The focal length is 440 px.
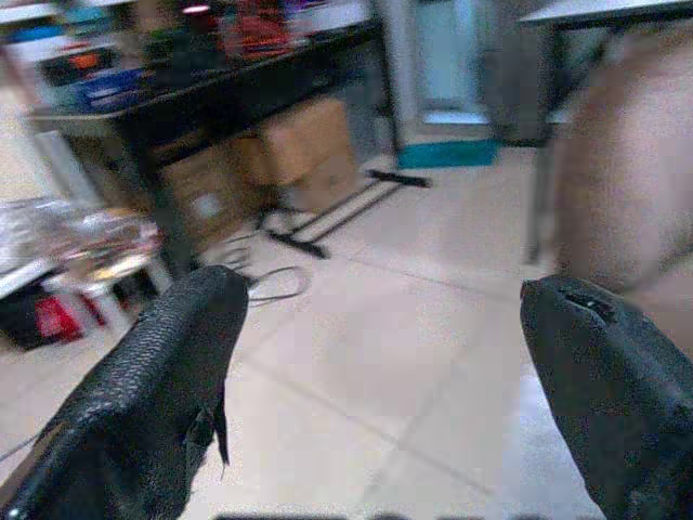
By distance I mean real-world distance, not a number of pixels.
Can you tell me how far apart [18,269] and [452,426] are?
142.6 cm

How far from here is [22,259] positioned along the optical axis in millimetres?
1439

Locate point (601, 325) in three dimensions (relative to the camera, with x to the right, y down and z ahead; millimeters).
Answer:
(40, 11, 71)

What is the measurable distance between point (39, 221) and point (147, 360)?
5.074 feet

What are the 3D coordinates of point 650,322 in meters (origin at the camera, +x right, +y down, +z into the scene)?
(0.050, 0.011, 0.075)

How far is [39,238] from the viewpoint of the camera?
4.279ft

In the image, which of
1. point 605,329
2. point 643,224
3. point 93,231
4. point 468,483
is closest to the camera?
point 605,329

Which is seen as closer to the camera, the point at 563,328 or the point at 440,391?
the point at 563,328

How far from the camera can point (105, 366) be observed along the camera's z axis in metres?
0.06

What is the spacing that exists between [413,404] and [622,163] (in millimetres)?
664

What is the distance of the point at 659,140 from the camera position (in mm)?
650

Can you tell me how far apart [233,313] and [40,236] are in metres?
1.52

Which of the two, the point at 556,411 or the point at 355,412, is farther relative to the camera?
the point at 355,412

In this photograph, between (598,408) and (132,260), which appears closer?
(598,408)

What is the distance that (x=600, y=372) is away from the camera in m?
0.07

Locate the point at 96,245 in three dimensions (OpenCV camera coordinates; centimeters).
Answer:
(-74.5, -3.9, 127.3)

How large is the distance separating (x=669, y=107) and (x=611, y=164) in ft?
0.49

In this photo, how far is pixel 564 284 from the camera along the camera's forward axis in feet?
0.27

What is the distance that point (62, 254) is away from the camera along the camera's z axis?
126.8cm

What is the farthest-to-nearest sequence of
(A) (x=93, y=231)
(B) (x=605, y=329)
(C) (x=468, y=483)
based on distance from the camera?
(A) (x=93, y=231) → (C) (x=468, y=483) → (B) (x=605, y=329)

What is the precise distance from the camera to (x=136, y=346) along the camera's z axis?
0.07 metres

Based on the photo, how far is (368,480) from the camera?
2.959 ft

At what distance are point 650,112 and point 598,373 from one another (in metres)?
0.74
